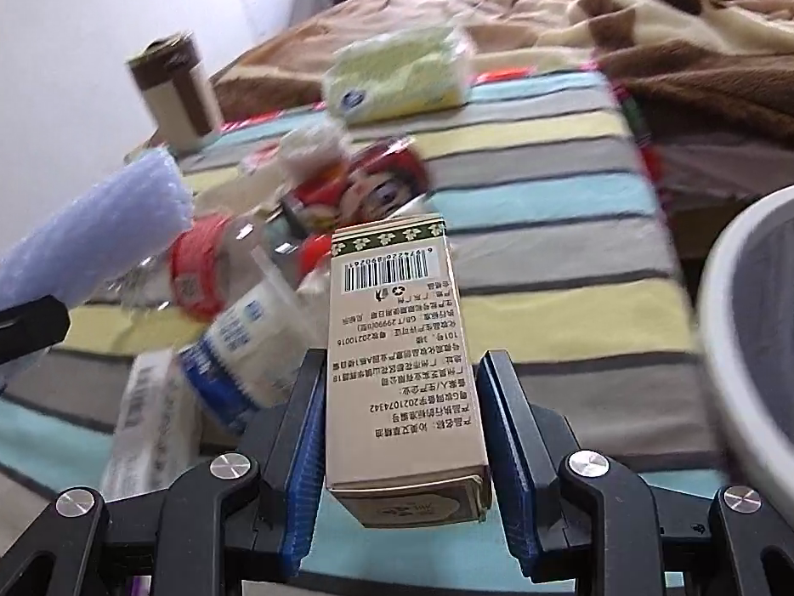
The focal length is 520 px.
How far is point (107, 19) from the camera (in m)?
1.330
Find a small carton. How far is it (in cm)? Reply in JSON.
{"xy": [405, 427], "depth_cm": 9.5}
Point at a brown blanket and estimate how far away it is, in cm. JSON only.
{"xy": [707, 36], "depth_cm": 59.9}
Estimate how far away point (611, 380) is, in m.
0.193
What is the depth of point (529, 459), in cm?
7.9
